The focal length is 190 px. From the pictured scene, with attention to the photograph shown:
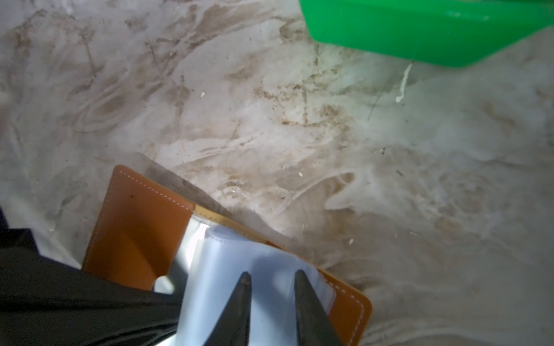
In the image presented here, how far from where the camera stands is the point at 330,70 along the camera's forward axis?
0.338 feet

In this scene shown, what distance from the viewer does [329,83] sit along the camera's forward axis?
103 mm

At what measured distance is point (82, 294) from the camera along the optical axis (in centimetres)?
8.1

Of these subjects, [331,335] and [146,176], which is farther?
[146,176]

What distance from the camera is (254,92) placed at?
0.370 feet

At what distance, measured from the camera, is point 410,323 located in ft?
0.295

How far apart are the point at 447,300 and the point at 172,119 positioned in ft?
0.561

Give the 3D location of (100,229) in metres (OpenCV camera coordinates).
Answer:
(-0.107, 0.034, 0.121)

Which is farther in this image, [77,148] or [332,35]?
[77,148]

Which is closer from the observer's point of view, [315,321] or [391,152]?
[315,321]

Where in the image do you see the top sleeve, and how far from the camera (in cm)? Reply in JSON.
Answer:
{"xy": [228, 269], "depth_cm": 9.6}

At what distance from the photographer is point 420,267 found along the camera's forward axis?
0.090 meters

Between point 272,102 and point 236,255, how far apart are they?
0.258 ft

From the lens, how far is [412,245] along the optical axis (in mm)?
91

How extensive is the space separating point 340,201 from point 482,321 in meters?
0.074

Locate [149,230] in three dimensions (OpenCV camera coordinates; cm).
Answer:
(-7.2, 3.2, 11.3)

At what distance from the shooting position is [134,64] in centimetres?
13.4

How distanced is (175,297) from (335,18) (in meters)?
0.146

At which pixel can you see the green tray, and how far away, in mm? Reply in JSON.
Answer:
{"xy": [419, 36], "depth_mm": 74}
